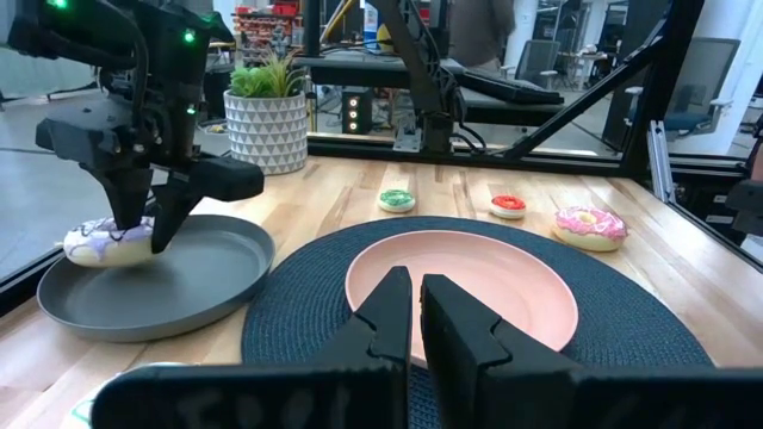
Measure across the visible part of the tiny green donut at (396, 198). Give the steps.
Physical size ≈ 5.4 cm
Opposite edges: (378, 201), (414, 201)
Size in the image = 414 - 378 = 36 px
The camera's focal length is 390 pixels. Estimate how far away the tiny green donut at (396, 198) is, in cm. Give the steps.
Distance from the camera = focal length · physical size / size in the image = 390 · 5.4 / 36 = 58.5 cm
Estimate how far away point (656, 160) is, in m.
0.696
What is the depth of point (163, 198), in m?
0.356
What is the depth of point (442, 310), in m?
0.080
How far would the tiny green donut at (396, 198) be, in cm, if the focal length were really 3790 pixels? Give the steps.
Distance from the camera = focal length · physical size / size in the image = 3790 · 5.4 / 36 = 568.5 cm
